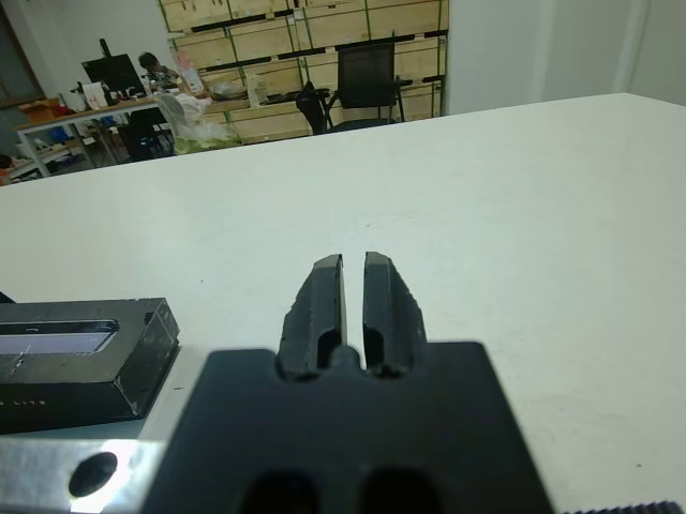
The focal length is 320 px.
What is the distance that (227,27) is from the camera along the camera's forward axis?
2.377 meters

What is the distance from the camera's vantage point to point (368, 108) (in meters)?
2.338

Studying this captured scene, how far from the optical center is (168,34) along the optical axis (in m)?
2.438

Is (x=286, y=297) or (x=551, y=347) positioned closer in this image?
(x=551, y=347)

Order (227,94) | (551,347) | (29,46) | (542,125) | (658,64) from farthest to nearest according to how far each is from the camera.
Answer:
(29,46) → (227,94) → (658,64) → (542,125) → (551,347)

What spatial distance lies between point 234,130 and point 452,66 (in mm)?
1701

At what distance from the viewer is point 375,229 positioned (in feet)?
0.898

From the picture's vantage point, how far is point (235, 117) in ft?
8.185

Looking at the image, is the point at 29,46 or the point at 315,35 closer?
the point at 315,35

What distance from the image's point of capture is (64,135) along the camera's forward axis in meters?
3.365

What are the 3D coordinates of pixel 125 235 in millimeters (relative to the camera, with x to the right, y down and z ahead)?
(-245, -43, 340)

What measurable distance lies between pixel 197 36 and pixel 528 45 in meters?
2.427

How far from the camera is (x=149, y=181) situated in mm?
502

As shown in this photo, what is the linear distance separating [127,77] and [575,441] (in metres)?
4.334

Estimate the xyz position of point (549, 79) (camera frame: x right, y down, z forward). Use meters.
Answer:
(1.366, -1.370, 2.204)

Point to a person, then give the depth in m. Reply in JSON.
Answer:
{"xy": [161, 70], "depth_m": 3.069}

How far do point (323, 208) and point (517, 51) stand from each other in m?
2.585

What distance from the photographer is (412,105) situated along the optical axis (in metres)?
2.493
